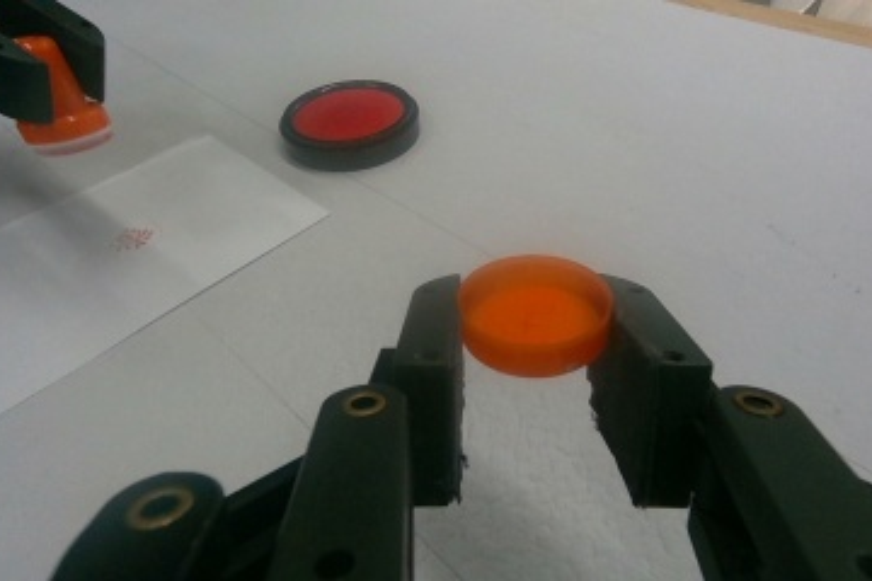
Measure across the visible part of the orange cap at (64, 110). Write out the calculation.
Actual span: about 3.0 cm
Edge pixels: (64, 59), (64, 151)
Span in the image = 151 - 59 = 92 px
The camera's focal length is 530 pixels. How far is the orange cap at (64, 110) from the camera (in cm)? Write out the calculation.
Distance from the camera = focal length * actual span / span in the image = 530 * 3.0 / 92 = 17.3 cm
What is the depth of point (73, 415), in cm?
16.3
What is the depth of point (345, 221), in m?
0.223
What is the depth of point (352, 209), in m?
0.229
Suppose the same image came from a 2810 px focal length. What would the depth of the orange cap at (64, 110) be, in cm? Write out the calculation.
Distance from the camera = focal length * actual span / span in the image = 2810 * 3.0 / 92 = 91.6 cm
